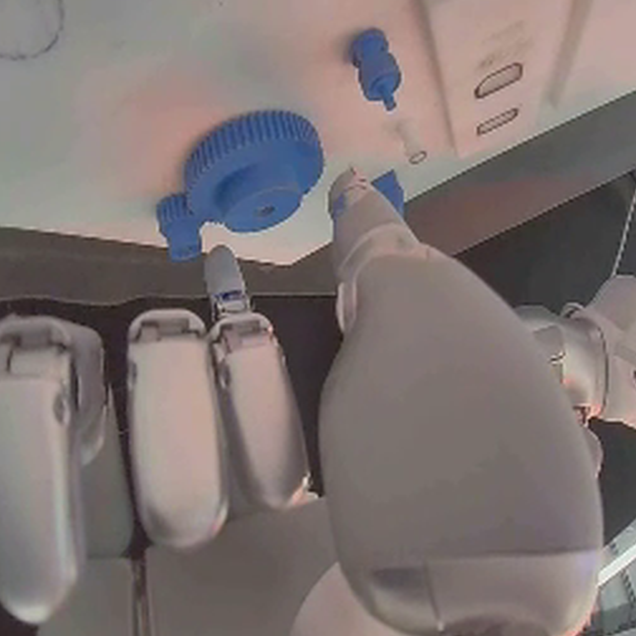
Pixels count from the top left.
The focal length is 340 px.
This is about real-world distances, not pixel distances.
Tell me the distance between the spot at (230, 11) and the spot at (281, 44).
2.0 centimeters
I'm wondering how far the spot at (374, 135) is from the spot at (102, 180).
12.5 centimeters
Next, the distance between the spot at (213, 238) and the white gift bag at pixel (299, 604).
can't see any white gift bag
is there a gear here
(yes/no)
yes
